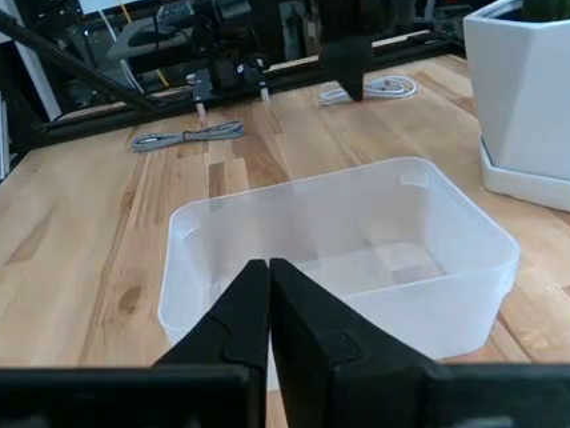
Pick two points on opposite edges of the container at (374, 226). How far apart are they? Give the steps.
Real size ≈ 20.8 cm
Opposite edges: (167, 243), (516, 263)
Apparent size = √((516 - 167)² + (263 - 243)²) = 350 px
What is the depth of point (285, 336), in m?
0.083
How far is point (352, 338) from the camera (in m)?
0.065
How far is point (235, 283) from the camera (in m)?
0.089
